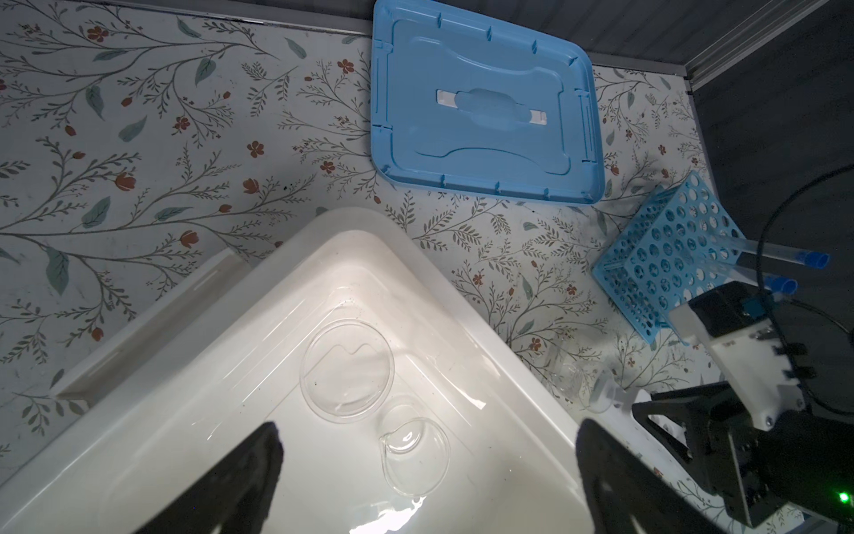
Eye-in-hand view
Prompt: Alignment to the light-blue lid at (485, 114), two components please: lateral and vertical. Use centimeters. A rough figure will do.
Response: 8 cm right / 8 cm up

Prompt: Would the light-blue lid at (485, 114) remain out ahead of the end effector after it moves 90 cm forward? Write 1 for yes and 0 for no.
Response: 0

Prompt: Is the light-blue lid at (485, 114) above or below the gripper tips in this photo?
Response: above

